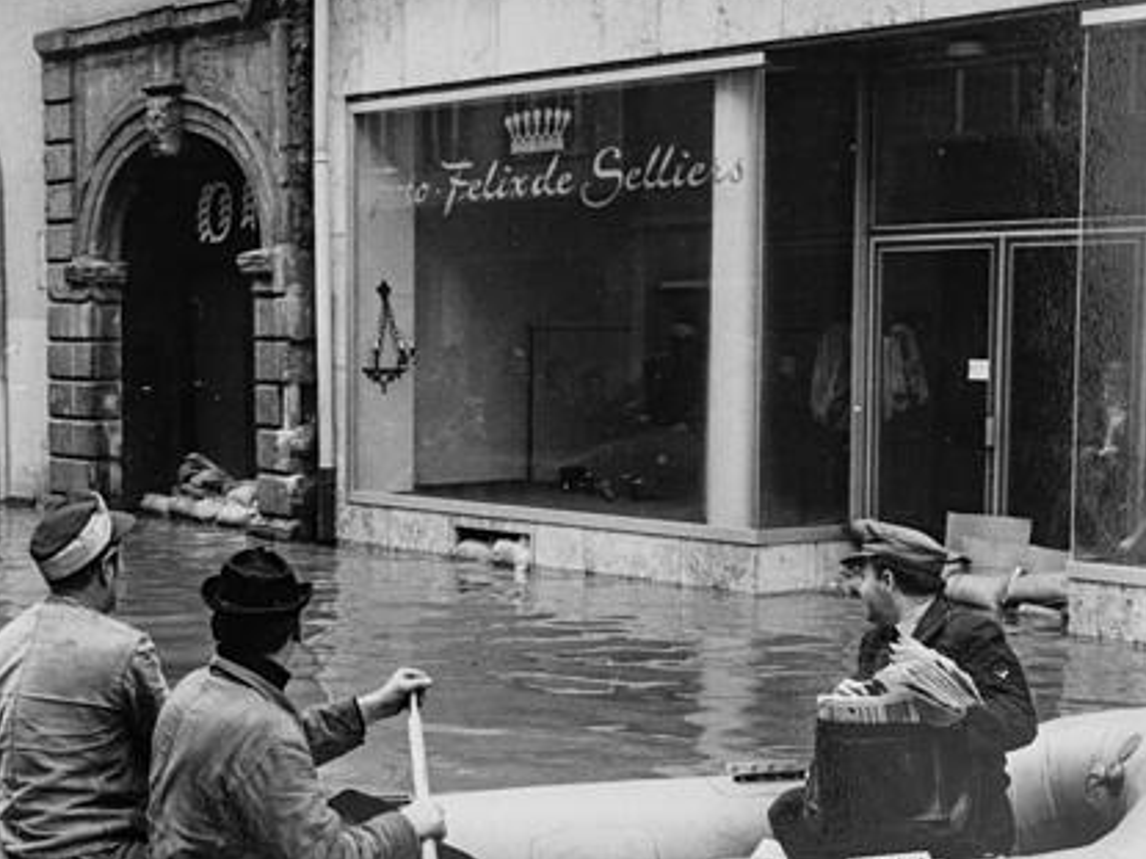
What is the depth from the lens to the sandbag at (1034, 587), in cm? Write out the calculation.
Edge pixels: (1003, 587), (1067, 586)
Real size across the view ≈ 36.6 cm
Size in the image = √((1067 - 1003)² + (587 - 586)²) = 64 px
Focal length ≈ 2680 px
Depth = focal length × real size / size in the image = 2680 × 36.6 / 64 = 1532.6 cm
